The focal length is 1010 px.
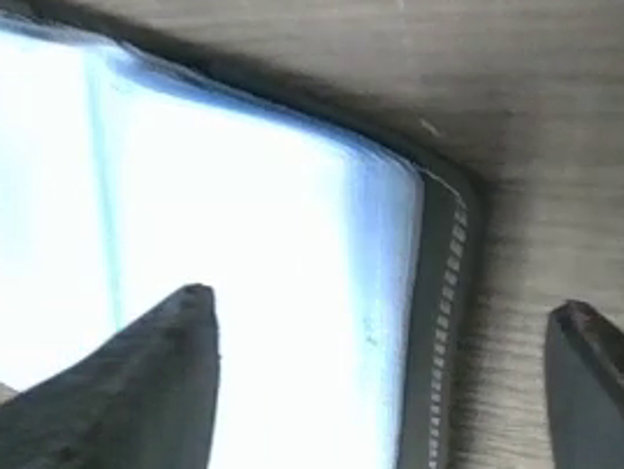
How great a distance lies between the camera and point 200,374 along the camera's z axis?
139 mm

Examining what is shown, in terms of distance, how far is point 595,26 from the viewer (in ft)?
0.457

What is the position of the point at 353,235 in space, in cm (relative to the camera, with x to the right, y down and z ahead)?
(0.7, 0.0, 17.0)

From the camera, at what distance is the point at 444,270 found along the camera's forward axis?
163 millimetres

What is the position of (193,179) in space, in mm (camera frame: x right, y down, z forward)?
(-21, -10, 183)

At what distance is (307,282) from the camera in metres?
0.181

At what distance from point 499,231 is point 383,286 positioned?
22 millimetres

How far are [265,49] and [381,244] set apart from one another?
40 mm

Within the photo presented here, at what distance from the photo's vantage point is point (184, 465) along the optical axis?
0.131 meters

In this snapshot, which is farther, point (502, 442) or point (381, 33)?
point (502, 442)

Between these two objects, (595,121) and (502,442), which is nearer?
(595,121)

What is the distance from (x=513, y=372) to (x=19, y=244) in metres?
0.115

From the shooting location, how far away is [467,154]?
0.161 metres

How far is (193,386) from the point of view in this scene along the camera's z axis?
0.448 feet

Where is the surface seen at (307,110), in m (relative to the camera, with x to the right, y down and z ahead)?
(0.000, -0.021, 0.171)

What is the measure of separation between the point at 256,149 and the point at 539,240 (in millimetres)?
50

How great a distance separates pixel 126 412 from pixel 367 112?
81 millimetres

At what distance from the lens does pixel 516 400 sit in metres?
0.180

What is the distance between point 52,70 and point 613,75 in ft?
0.360

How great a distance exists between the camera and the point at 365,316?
0.579 ft
